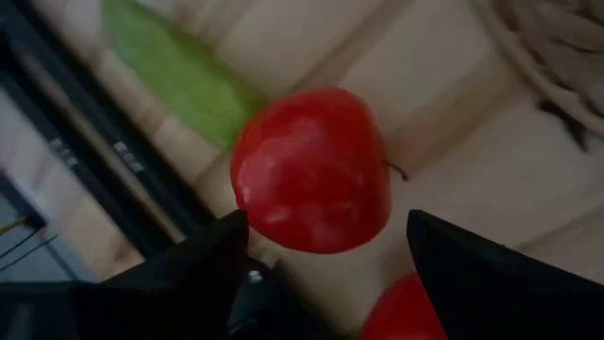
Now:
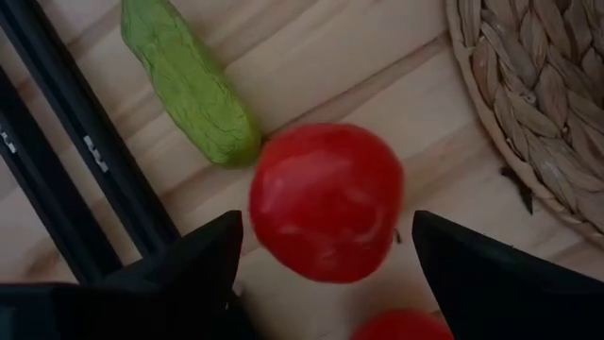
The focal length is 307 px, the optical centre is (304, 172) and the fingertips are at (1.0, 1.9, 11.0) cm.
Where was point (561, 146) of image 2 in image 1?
out of view
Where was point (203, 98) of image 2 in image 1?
[193, 89]
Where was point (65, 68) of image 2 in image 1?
[89, 86]
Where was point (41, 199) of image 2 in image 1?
[104, 203]
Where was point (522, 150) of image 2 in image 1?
[564, 76]
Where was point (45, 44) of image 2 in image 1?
[71, 67]
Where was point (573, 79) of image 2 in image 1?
out of view
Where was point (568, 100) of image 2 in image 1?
out of view
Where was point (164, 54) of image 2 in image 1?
[150, 59]
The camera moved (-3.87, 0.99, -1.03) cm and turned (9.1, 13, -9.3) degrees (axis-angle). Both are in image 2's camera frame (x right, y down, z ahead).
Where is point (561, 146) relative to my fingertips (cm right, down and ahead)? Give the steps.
In image 1: out of view, so can't triangulate
Estimated depth ~ 16.9 cm
Right of the camera ~ 14.4 cm
Down from the camera ~ -1.5 cm
From the fingertips = (right, down, depth) - fingertips = (14.4, -1.5, 16.9) - (1.0, 1.9, 11.0) = (13.4, -3.4, 5.9) cm
Between the fingers? no
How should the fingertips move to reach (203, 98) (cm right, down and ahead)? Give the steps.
In image 1: (193, 89)
Lens distortion: small
Corrected for the turn = (193, 89) rotated by (-9.1, -13, 9.3) degrees = (125, 110)
Parallax in x = 125 - 203 = -78 px
Pixels from centre = 125 - 304 = -179 px
Depth = (focal length * move right - pixels from centre * move ahead) / parallax = (307 * (-3.87) - (-179) * (-1.03)) / (-78) = (-1188.09 - 184.37) / (-78) = -1372.46 / (-78) = 17.6 cm
Right of the camera = (x - centre x) * depth / focal length = (203 - 304) * 17.6 / 307 = -5.8 cm
Down from the camera = (y - centre y) * depth / focal length = (98 - 172) * 17.6 / 307 = -4.2 cm
From the fingertips = (right, down, depth) - fingertips = (-5.8, -4.2, 17.6) - (1.0, 1.9, 11.0) = (-6.8, -6.1, 6.6) cm
Between the fingers? no
